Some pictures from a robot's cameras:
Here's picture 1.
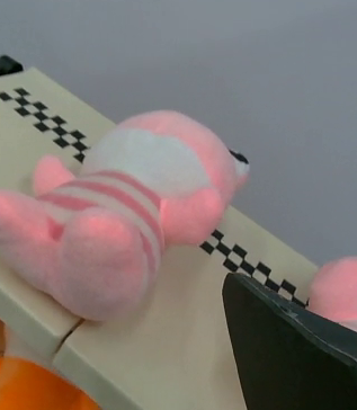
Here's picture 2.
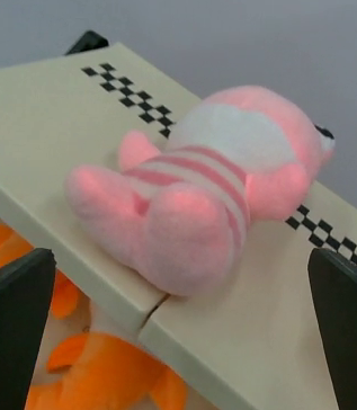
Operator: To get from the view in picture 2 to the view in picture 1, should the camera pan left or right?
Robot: right
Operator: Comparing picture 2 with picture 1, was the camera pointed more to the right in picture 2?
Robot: no
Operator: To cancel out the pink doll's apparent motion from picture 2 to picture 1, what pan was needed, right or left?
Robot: left
